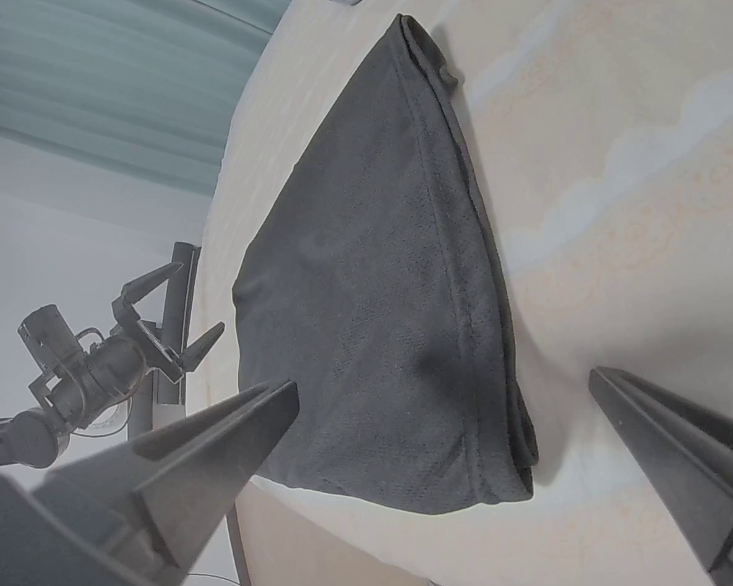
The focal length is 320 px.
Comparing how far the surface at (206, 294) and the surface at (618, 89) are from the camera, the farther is the surface at (206, 294).
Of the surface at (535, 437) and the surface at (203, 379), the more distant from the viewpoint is the surface at (203, 379).
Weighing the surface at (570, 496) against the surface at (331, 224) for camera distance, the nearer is the surface at (570, 496).
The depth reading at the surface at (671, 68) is 5.1 centimetres.
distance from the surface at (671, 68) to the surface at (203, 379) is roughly 86.6 centimetres
